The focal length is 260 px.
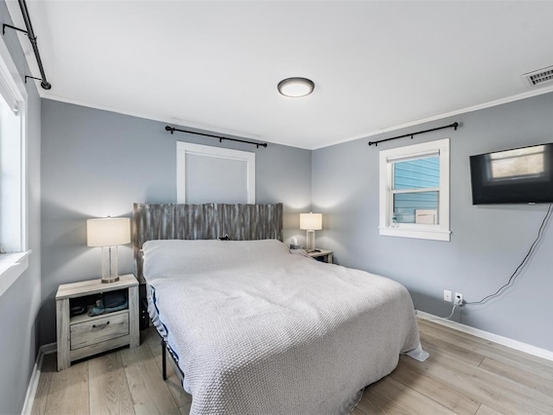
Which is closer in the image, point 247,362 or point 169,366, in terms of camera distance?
point 247,362

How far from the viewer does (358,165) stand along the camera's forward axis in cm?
383

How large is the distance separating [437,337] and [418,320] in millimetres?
400

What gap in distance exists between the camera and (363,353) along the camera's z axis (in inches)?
68.7

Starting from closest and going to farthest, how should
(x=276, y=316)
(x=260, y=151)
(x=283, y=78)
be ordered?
(x=276, y=316) → (x=283, y=78) → (x=260, y=151)

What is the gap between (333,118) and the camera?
3.08m

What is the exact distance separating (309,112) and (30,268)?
2.81 meters

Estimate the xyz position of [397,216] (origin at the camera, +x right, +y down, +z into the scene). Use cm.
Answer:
(164, 13, 347)

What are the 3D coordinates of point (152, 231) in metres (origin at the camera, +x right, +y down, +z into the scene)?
(-1.38, 0.27, 2.96)

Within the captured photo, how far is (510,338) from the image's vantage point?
247 centimetres

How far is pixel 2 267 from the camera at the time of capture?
135 centimetres

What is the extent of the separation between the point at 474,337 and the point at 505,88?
245cm

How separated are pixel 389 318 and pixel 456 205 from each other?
1683 mm

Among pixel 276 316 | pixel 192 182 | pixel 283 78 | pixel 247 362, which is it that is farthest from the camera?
pixel 192 182

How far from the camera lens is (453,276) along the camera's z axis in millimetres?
2865

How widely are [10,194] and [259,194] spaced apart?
2665 mm

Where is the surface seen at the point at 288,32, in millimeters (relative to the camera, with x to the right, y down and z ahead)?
(77, -1066, 1586)

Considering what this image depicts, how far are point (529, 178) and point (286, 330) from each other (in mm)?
2532

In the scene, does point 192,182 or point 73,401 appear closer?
point 73,401

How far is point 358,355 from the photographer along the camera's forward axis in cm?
171

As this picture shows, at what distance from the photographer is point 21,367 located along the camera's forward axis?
168 centimetres

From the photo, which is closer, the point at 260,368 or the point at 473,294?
the point at 260,368

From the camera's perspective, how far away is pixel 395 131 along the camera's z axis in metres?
3.37
